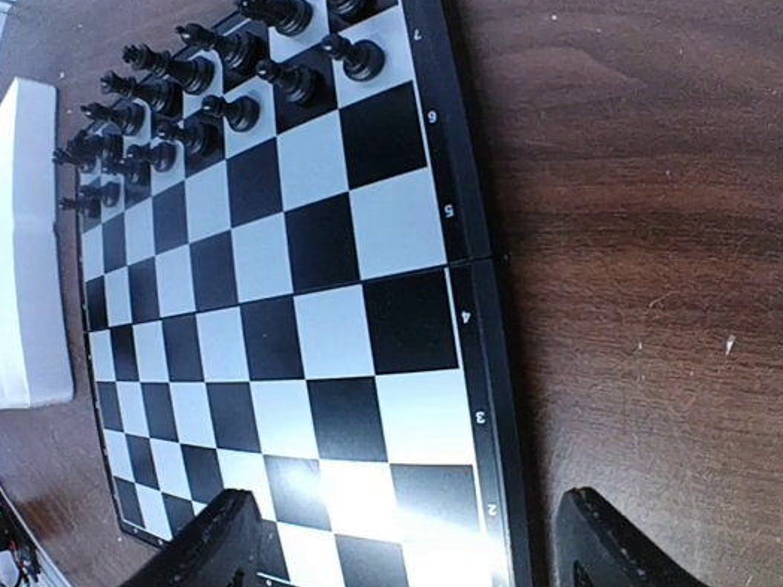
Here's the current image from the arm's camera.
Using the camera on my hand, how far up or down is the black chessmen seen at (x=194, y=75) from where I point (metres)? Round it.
up by 0.08
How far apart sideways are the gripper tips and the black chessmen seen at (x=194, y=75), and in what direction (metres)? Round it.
left by 0.10
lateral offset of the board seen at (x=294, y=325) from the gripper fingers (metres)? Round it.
left by 0.04
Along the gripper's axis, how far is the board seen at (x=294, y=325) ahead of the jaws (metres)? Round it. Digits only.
0.10
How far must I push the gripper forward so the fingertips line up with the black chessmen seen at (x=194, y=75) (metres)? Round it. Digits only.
0.17
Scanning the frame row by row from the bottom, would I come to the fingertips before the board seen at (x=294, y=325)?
yes
